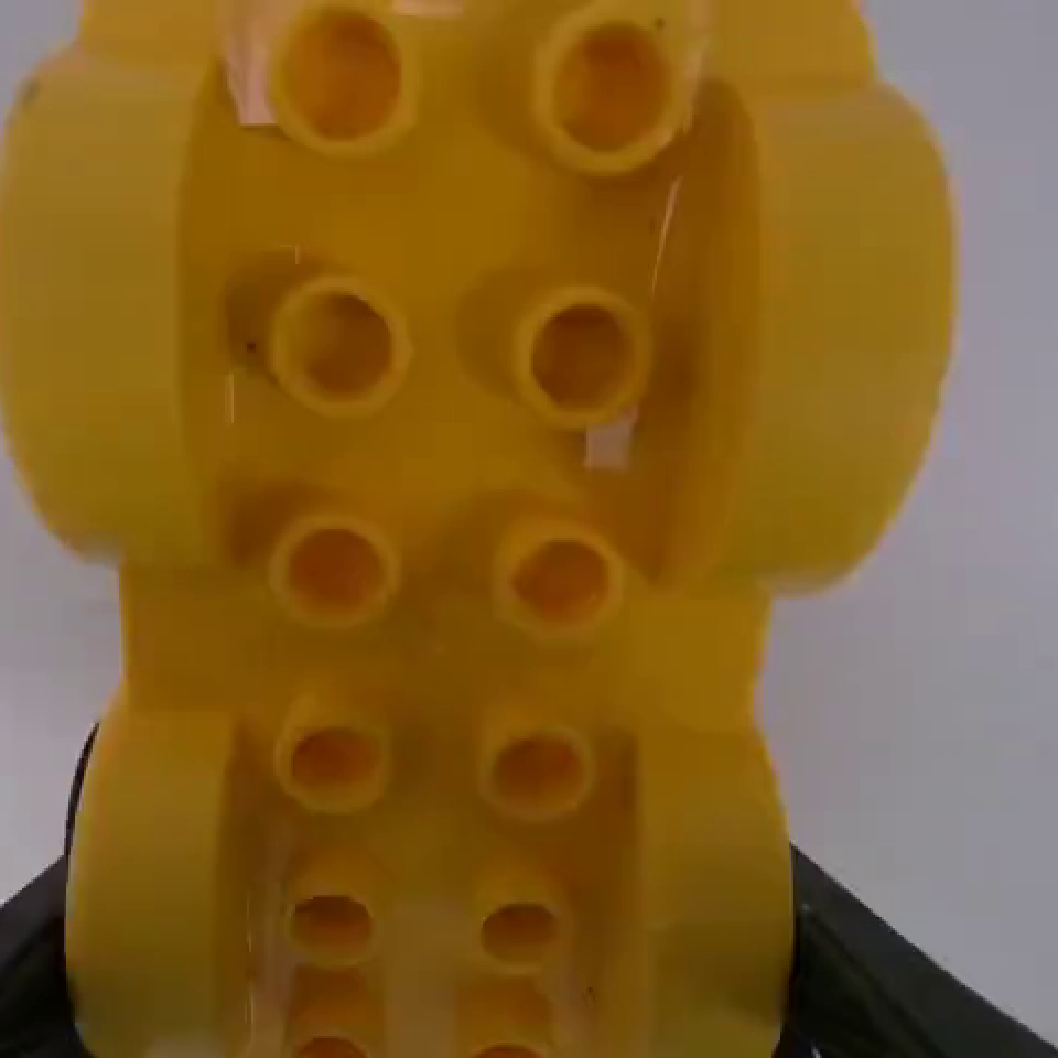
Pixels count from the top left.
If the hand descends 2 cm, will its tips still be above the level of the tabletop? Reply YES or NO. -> YES
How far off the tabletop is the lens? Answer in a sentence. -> The camera is 12.2 cm above the tabletop.
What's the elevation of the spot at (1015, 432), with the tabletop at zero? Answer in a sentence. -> The spot at (1015, 432) is 0.0 cm above the tabletop.
